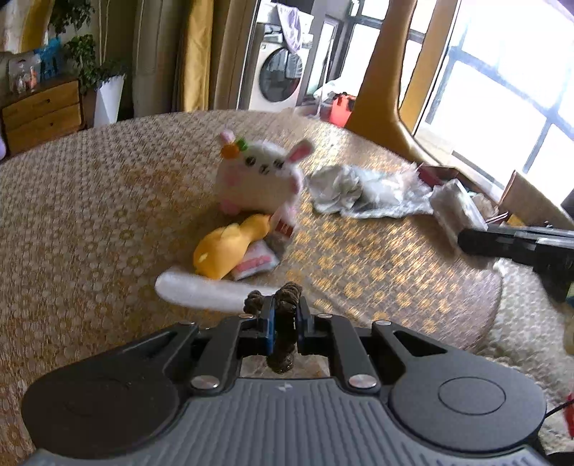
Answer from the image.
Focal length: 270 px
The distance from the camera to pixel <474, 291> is 33.7 cm.
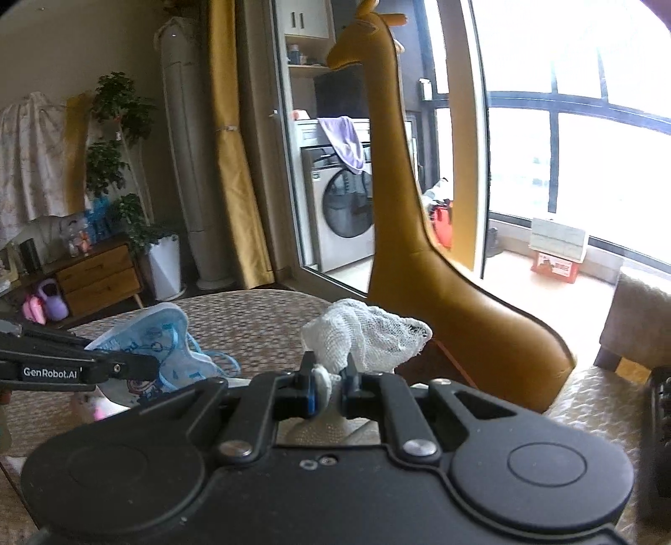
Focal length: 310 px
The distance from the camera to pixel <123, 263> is 156.9 cm.
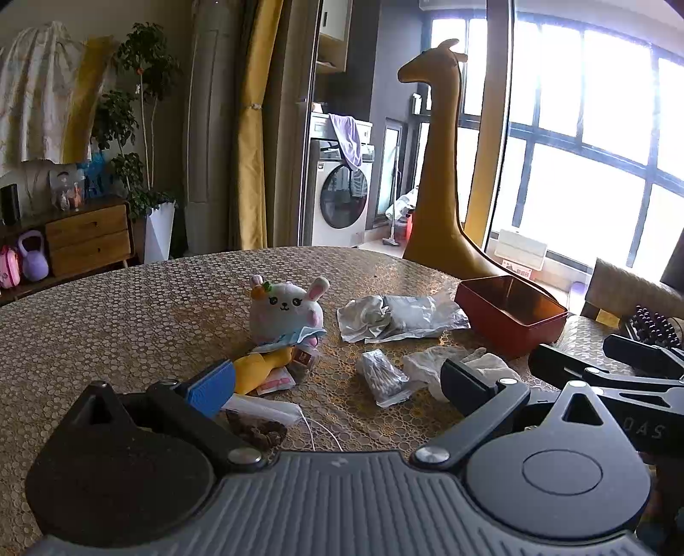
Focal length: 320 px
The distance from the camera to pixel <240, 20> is 133.5 cm.
